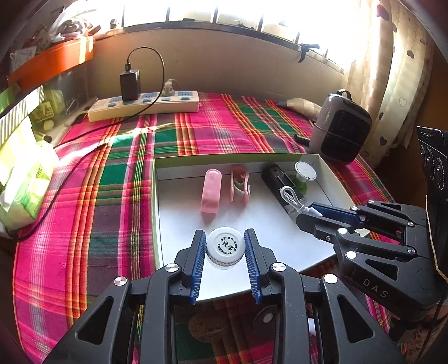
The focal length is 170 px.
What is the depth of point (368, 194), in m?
0.267
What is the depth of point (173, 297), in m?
0.063
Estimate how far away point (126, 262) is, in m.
0.134
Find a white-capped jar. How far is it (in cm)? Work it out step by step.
Location: (225, 246)
Edge pixels: (225, 226), (225, 269)
Apparent span = 269 − 226 = 43 px
True span ≈ 2.9 cm
Depth = focal length × true span / apparent span = 170 × 2.9 / 43 = 11.5 cm
